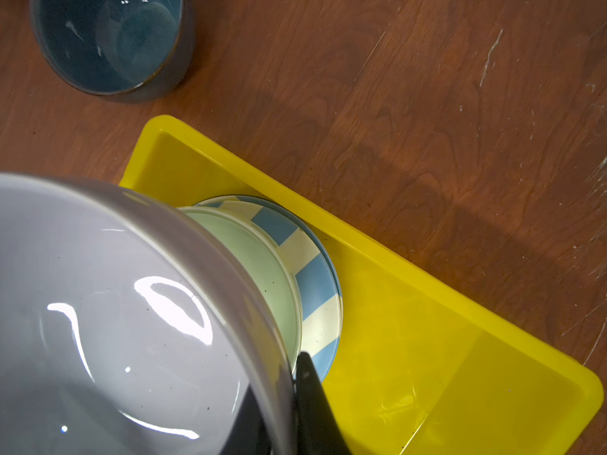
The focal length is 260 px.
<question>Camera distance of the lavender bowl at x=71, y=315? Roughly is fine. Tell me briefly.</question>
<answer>The lavender bowl at x=71, y=315 lies at roughly 10cm from the camera.</answer>
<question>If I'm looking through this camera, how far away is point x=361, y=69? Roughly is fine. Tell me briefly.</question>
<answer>Measured from the camera, point x=361, y=69 is 27cm away.</answer>
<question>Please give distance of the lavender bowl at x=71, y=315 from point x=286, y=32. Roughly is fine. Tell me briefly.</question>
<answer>As the crow flies, the lavender bowl at x=71, y=315 to point x=286, y=32 is 29cm.</answer>
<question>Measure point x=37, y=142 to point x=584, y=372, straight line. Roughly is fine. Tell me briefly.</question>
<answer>The straight-line distance between point x=37, y=142 and point x=584, y=372 is 55cm.</answer>
